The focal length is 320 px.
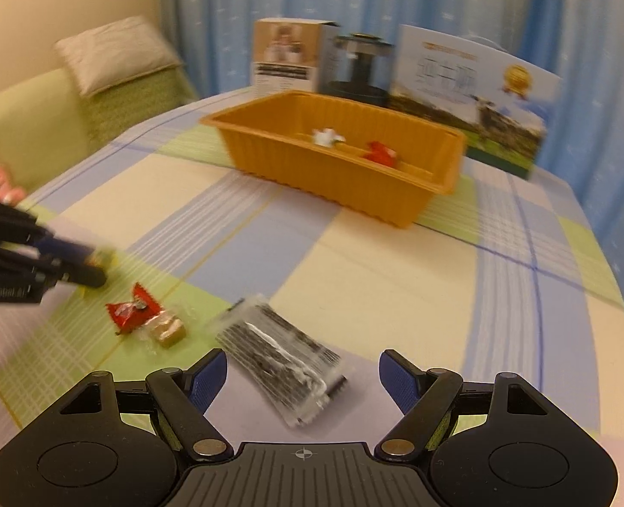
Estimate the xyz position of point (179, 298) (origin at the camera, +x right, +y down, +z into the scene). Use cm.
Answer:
(-9.9, 3.2, 22.4)

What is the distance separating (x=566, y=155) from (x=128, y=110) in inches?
53.43

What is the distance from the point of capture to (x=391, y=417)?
168mm

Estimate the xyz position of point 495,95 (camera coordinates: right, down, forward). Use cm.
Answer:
(29.4, -25.9, 40.9)

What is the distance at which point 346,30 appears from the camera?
734mm

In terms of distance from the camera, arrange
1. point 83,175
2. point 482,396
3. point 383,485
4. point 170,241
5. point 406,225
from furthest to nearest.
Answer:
1. point 83,175
2. point 406,225
3. point 170,241
4. point 482,396
5. point 383,485

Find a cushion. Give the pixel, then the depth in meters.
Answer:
[116,69], 0.862 meters

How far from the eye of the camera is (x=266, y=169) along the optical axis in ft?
1.107

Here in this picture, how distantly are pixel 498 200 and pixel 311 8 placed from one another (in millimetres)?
810

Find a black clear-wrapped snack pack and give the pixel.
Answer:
(281, 359)

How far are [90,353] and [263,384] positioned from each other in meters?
0.128

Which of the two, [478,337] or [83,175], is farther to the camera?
[83,175]

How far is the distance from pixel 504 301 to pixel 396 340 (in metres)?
0.118

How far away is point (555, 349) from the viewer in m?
0.206

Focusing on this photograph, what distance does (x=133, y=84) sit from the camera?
0.949 m

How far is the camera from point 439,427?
0.208 ft

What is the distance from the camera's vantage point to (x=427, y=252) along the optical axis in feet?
0.935

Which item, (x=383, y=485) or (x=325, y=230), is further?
(x=325, y=230)

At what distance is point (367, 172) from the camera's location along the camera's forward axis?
269mm
